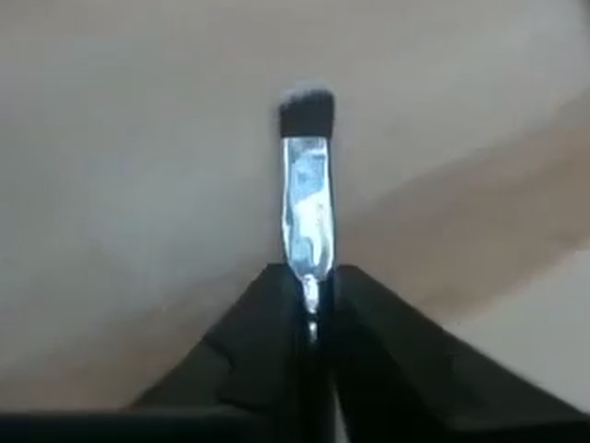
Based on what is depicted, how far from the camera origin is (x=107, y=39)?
0.118 metres

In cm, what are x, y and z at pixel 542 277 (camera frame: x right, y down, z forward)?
(4.9, 1.1, 12.2)

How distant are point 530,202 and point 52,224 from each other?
0.095m

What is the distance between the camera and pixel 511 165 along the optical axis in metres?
0.126

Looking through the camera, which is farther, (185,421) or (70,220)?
(70,220)

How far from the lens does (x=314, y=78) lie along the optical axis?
124 millimetres

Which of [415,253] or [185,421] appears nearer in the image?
[185,421]

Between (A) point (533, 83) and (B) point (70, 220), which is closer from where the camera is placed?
(B) point (70, 220)

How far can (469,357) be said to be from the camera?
73 mm

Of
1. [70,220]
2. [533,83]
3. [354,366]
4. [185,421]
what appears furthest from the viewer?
[533,83]

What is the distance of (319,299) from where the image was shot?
10.4 centimetres

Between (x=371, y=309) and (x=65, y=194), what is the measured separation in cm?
6.2

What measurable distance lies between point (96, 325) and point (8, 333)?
15 millimetres

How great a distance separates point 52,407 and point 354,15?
0.320ft

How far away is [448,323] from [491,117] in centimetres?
4.5

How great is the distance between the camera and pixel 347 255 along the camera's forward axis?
11.7 cm

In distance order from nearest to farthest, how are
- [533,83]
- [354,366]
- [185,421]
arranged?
1. [185,421]
2. [354,366]
3. [533,83]

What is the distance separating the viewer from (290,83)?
0.402 ft

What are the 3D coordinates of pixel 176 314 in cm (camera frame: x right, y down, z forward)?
(-2.2, 1.7, 10.9)

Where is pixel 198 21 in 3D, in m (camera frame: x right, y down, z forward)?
(-0.020, -0.042, 0.122)

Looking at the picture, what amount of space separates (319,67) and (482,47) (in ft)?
0.122

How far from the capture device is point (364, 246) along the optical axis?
118 mm

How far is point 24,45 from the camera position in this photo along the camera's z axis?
4.55 inches
